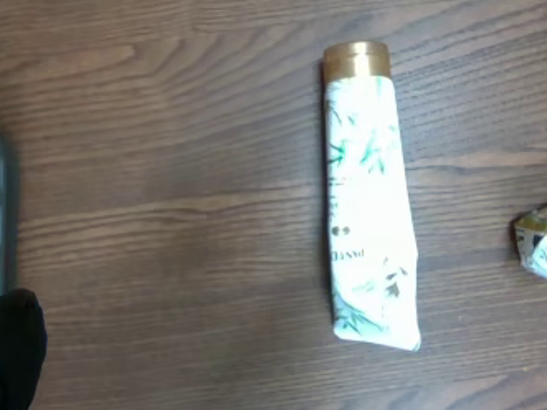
> The gripper tips — how far from the white plastic tube at [369, 210]?
roughly 0.264 m
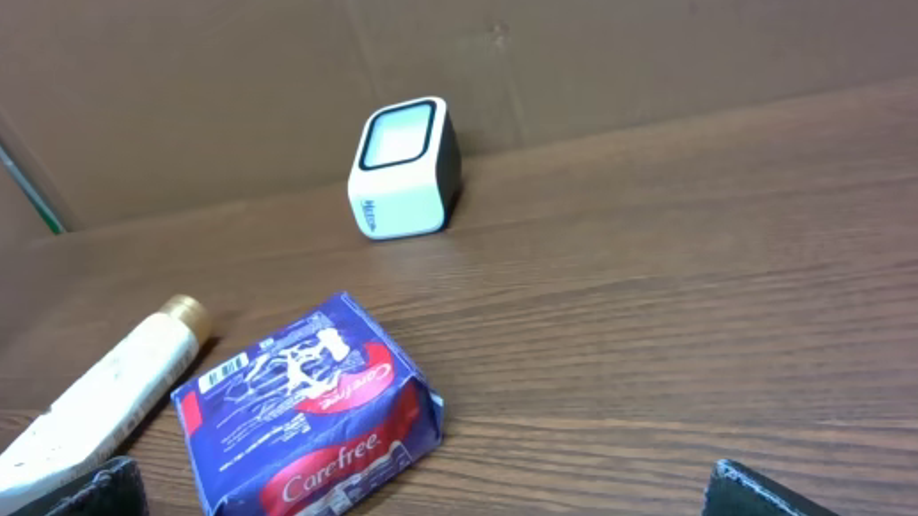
> The gripper tips — how far from the white tube?
roughly 0.375 m
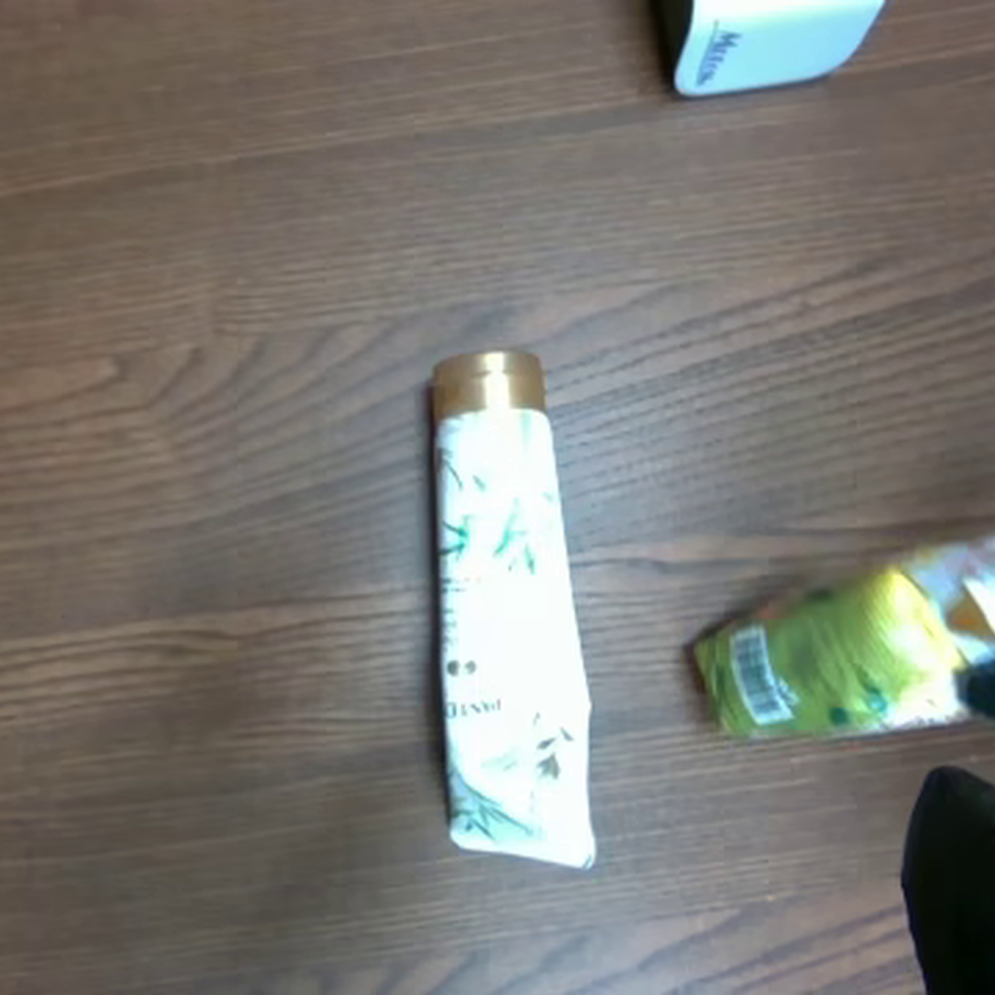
> The gripper tips — how far from the white plastic tube at [509, 637]?
roughly 0.264 m
